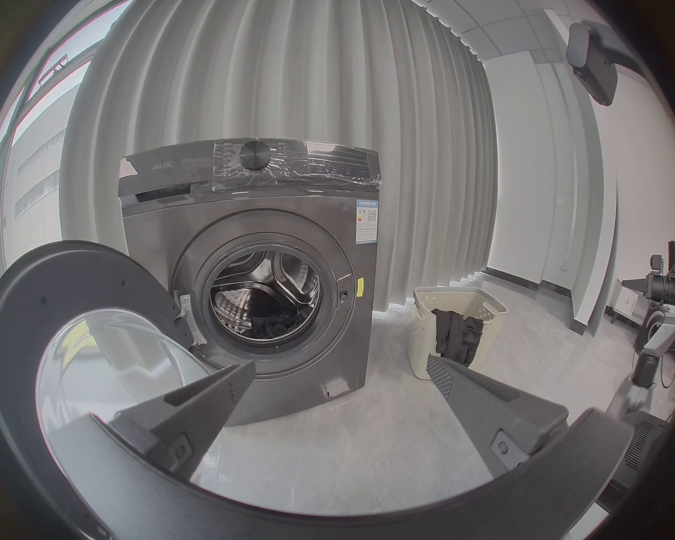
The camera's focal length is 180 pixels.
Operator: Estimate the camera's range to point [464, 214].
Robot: 55.0 inches
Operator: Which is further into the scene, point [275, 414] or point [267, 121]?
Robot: point [267, 121]
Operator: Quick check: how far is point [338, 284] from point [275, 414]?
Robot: 20.2 inches
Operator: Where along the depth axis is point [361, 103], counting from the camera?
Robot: 27.9 inches
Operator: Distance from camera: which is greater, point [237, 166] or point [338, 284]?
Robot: point [338, 284]
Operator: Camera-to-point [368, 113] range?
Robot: 29.2 inches
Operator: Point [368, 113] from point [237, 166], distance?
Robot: 32.7 inches
